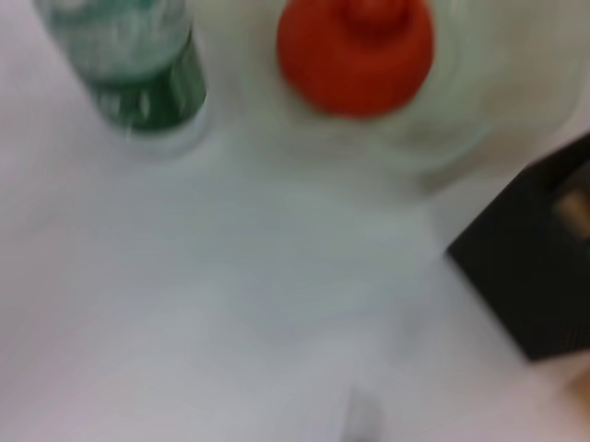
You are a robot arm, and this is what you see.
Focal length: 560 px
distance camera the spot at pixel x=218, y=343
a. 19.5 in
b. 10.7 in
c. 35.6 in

b

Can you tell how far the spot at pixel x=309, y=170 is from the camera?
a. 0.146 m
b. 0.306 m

b

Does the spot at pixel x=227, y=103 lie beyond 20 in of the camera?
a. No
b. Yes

a

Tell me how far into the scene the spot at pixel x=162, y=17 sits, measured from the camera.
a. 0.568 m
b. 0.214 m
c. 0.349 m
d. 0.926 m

b

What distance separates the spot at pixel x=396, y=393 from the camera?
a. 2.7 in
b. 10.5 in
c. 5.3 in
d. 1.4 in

b

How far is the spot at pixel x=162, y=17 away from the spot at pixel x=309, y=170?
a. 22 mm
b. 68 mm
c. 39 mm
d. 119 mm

d

